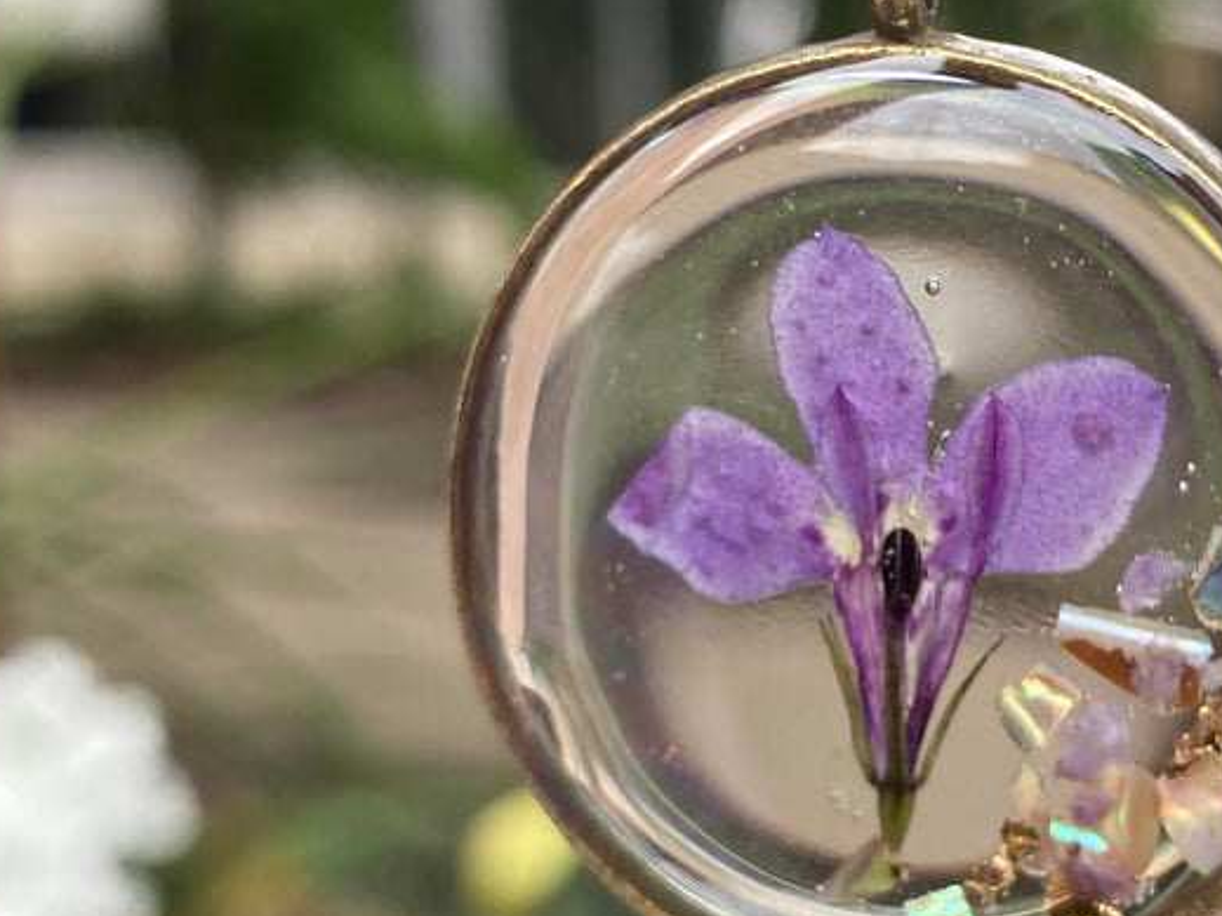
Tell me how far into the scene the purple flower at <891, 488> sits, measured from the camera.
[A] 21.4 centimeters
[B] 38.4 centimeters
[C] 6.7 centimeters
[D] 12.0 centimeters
[D] 12.0 centimeters
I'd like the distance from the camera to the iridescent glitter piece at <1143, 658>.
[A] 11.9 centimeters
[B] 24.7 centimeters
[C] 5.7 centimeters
[A] 11.9 centimeters
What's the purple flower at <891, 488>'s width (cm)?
1.7 centimeters
